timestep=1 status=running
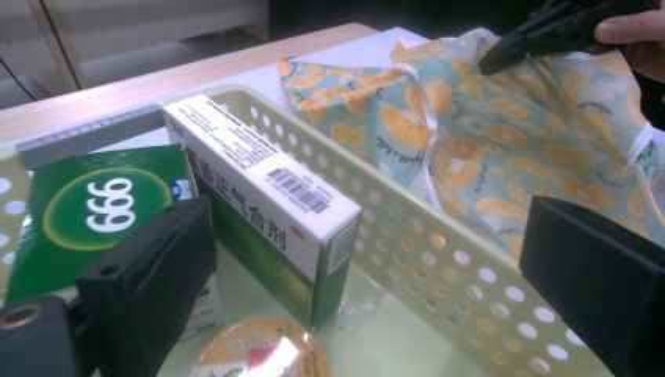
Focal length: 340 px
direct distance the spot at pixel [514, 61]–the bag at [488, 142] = 0.08 m
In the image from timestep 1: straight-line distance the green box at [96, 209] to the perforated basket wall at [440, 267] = 0.18 m
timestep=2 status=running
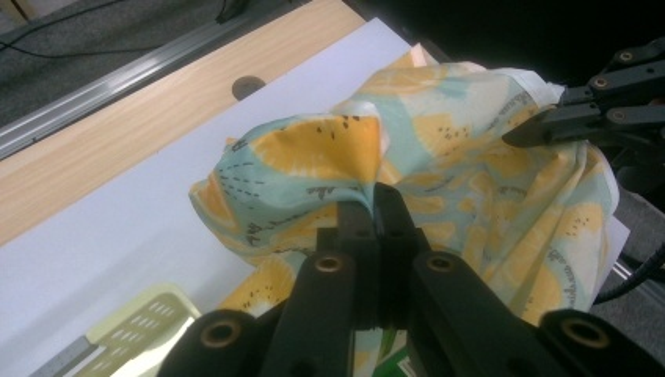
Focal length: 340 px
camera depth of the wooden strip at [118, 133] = 0.42 m
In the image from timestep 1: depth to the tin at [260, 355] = 0.17 m
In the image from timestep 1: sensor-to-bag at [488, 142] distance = 0.35 m
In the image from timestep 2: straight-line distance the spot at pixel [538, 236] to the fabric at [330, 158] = 0.12 m
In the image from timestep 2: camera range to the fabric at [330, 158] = 0.10 m
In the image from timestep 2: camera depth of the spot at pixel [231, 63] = 0.49 m
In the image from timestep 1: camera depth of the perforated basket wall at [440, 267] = 0.20 m
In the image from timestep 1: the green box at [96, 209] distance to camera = 0.16 m
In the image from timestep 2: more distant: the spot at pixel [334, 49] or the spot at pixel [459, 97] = The spot at pixel [334, 49]
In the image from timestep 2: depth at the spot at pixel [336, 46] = 0.51 m
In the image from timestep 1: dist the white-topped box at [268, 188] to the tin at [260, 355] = 0.09 m
